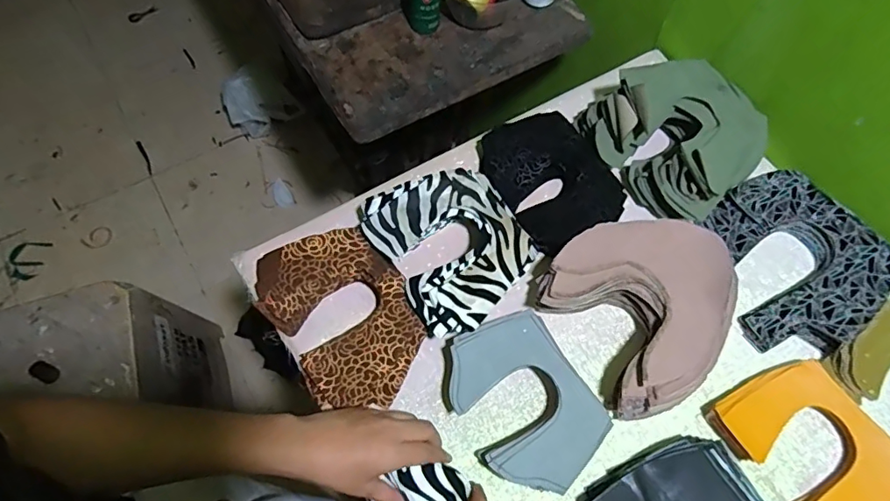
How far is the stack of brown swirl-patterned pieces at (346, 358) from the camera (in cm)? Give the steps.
Edges: (287, 244), (390, 406)
True size ~ 19.6 cm
Size in pixels = sqrt((390 - 287)**2 + (406 - 244)**2) = 192 px
Focal length ~ 520 px
Depth = focal length * true size / size in pixels = 520 * 19.6 / 192 = 53.1 cm
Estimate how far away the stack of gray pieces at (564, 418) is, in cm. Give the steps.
Edges: (458, 335), (567, 490)
True size ~ 18.4 cm
Size in pixels = sqrt((567 - 458)**2 + (490 - 335)**2) = 189 px
Depth = focal length * true size / size in pixels = 520 * 18.4 / 189 = 50.6 cm
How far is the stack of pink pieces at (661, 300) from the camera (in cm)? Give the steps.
Edges: (535, 304), (736, 304)
True size ~ 20.6 cm
Size in pixels = 736 - 535 = 201 px
Depth = focal length * true size / size in pixels = 520 * 20.6 / 201 = 53.3 cm
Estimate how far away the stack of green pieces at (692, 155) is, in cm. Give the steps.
Edges: (621, 69), (737, 185)
True size ~ 19.3 cm
Size in pixels = sqrt((737 - 621)**2 + (185 - 69)**2) = 164 px
Depth = focal length * true size / size in pixels = 520 * 19.3 / 164 = 61.2 cm
